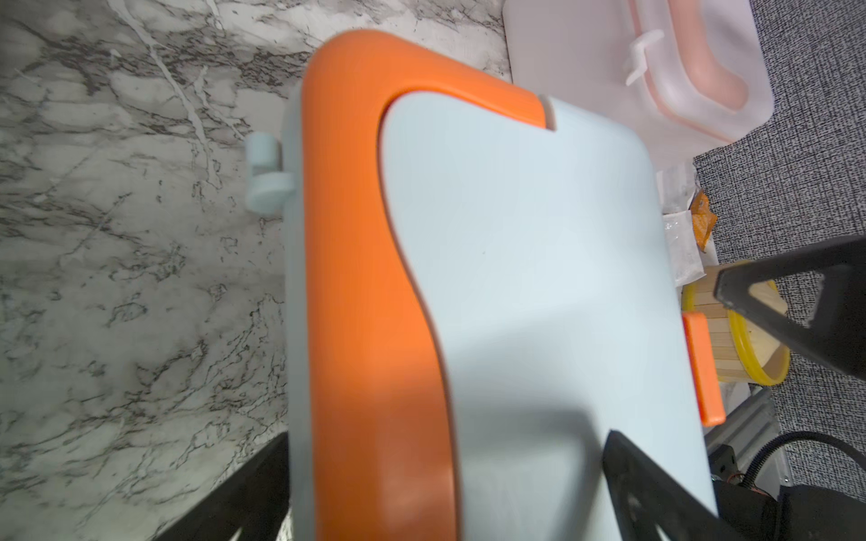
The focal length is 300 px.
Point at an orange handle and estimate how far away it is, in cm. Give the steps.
Pixel: (708, 391)
Edges: (692, 311), (715, 425)
Size in pixels = √((715 - 692)² + (425 - 311)²) = 116 px
Physical size ≈ 4.8 cm
Distance = focal length × physical size / size in pixels = 300 × 4.8 / 116 = 12.4 cm
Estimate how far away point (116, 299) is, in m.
0.150
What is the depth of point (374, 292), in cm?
6.3
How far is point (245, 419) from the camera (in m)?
0.168
